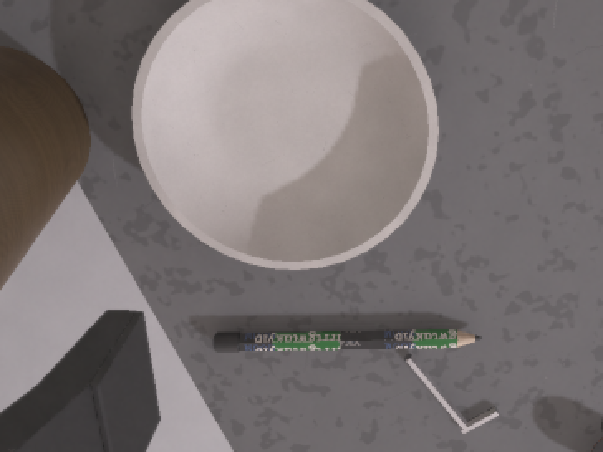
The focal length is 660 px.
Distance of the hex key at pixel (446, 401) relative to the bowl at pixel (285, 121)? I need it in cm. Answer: 13.0 cm
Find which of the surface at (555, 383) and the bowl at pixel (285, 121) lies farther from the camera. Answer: the surface at (555, 383)
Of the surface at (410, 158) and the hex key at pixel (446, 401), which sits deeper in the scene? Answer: the hex key at pixel (446, 401)
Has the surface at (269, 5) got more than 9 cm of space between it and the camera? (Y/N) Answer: Y
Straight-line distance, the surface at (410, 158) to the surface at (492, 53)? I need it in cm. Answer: 4.3 cm
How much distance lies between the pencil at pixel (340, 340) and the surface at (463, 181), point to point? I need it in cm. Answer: 7.6 cm
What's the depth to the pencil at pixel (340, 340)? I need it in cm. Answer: 25.1 cm
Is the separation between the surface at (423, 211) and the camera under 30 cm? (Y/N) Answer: Y
